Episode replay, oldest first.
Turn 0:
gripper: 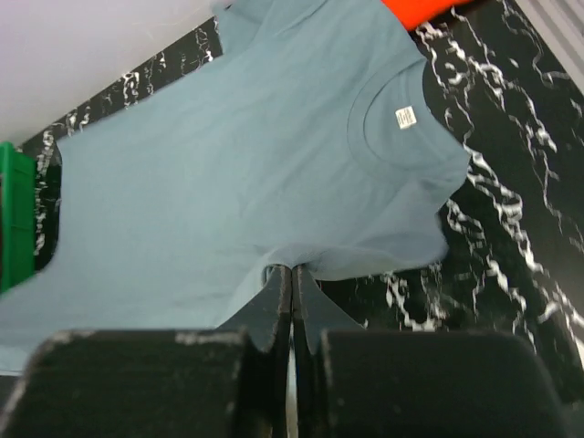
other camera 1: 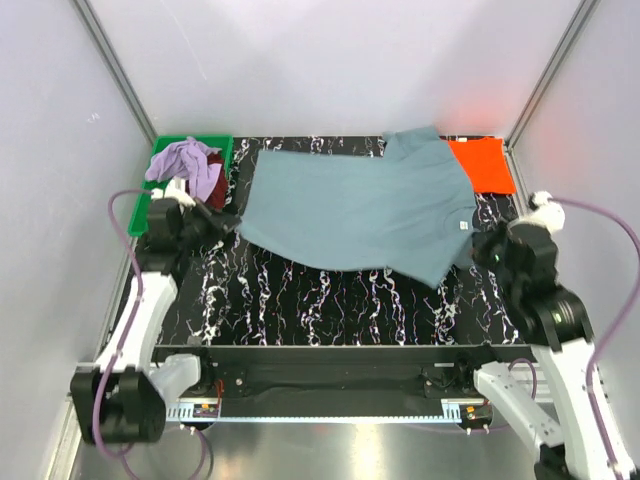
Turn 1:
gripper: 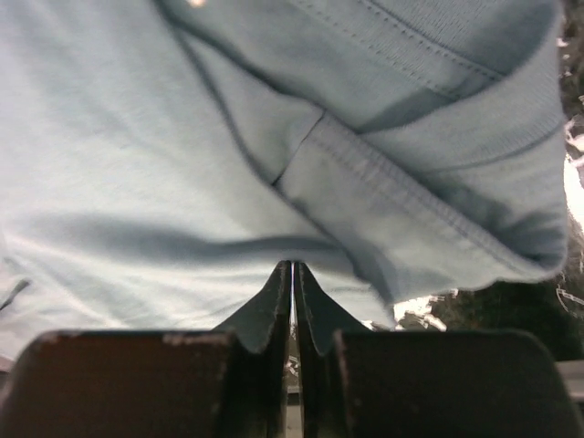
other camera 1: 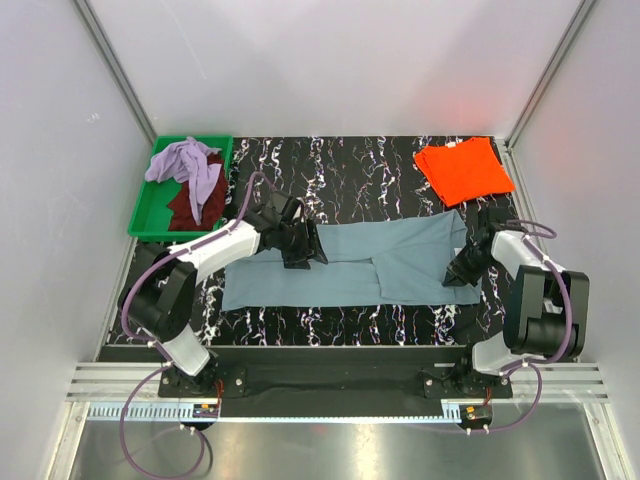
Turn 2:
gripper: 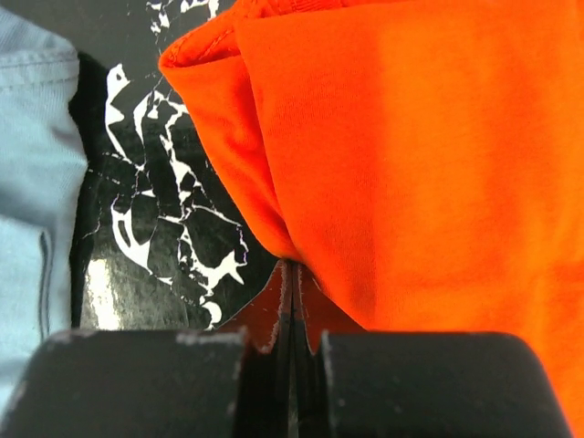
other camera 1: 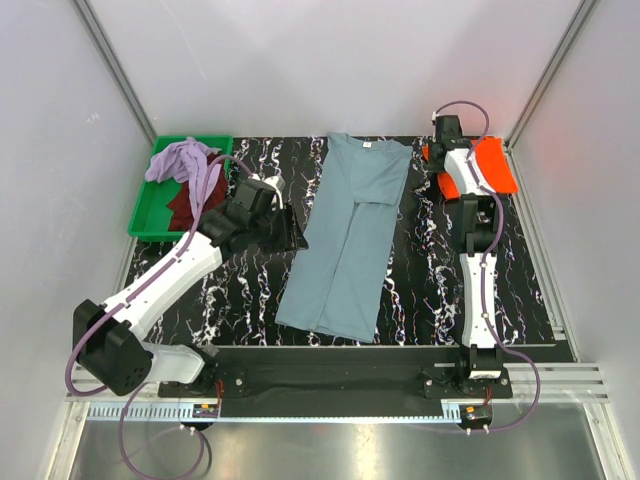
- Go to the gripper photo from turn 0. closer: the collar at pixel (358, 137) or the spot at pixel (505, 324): The spot at pixel (505, 324)
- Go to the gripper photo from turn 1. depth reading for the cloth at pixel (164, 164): 5.3 in
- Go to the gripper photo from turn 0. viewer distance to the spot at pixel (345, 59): 19.0 in
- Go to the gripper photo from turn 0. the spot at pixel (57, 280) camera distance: 24.6 in
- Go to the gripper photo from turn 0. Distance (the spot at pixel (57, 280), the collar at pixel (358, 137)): 22.4 in
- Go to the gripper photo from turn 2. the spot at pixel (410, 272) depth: 5.2 in
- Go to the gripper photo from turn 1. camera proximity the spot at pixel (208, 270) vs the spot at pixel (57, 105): The spot at pixel (57, 105)
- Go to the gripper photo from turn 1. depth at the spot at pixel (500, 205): 4.6 in
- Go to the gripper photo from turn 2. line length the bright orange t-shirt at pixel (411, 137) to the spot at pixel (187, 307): 4.4 in
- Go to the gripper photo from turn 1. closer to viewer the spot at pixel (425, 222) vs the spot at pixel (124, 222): The spot at pixel (425, 222)
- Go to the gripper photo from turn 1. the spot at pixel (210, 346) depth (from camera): 1.3 in
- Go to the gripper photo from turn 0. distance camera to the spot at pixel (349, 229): 17.2 in
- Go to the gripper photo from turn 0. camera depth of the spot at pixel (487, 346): 1.3 in
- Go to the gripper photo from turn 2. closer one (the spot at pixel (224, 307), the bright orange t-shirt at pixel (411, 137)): The bright orange t-shirt at pixel (411, 137)
